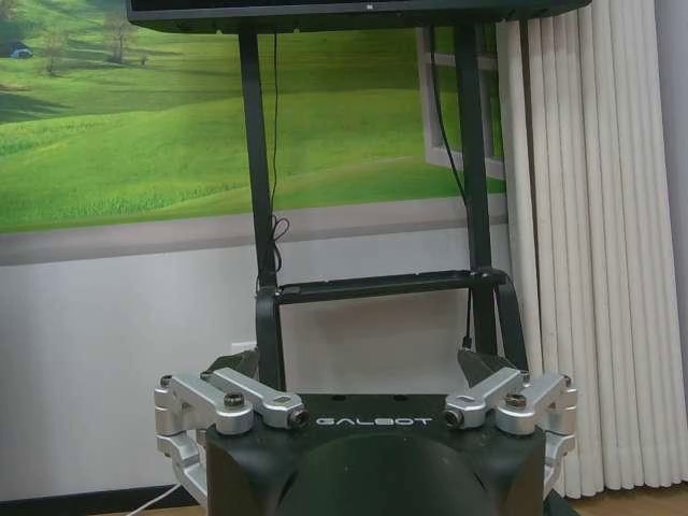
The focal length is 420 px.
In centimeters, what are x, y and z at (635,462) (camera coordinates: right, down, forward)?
(71.2, 48.5, 99.3)

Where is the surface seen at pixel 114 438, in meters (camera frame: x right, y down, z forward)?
(-0.590, 0.472, 1.104)

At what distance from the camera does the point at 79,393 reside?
1095mm

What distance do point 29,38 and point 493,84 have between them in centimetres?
118.9

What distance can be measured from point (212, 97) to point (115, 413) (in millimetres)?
865

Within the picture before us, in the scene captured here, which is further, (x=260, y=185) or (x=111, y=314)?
(x=111, y=314)

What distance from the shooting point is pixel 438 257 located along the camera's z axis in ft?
3.65

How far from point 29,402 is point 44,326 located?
0.675 ft

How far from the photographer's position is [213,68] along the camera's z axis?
107.3 cm

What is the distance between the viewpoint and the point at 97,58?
1.06m

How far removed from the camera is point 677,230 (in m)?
1.00

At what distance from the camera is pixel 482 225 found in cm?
100.4

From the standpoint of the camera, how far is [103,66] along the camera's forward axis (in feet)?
3.49

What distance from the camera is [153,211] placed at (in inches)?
42.63

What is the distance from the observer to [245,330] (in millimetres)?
1103

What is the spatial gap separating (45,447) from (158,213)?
0.69m

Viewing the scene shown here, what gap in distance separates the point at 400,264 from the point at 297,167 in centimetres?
37.1

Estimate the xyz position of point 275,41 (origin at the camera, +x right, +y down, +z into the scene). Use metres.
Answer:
(-0.158, -0.558, 1.066)

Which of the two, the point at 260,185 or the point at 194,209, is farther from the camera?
the point at 194,209

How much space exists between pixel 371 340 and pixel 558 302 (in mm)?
465

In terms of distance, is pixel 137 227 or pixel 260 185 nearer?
pixel 260 185
